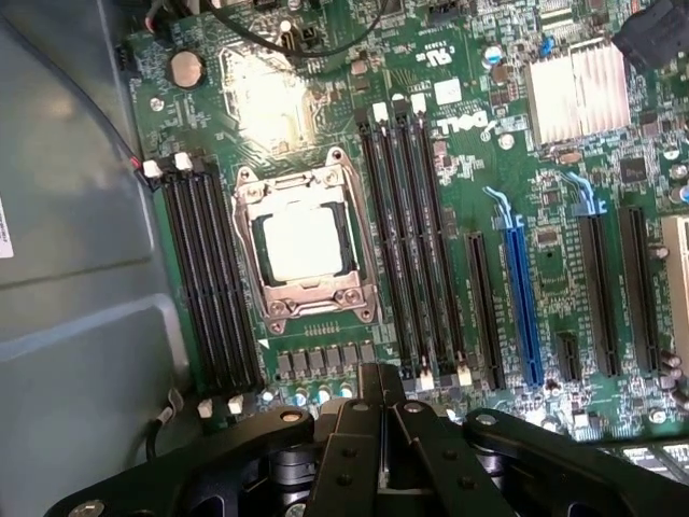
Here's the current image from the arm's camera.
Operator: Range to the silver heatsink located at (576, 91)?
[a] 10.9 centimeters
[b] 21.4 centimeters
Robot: b
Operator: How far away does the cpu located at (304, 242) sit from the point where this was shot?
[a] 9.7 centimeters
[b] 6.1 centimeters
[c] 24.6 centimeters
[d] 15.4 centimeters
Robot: c
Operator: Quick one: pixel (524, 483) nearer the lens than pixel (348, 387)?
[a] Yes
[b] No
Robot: a
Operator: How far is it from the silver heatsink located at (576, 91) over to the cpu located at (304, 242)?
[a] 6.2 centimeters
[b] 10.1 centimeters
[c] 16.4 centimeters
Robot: c
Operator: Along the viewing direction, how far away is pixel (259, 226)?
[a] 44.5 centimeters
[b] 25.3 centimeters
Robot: b
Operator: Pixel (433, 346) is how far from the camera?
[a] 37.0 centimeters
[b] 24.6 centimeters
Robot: b
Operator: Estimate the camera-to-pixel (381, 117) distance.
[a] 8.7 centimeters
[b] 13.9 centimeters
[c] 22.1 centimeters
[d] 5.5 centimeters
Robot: c
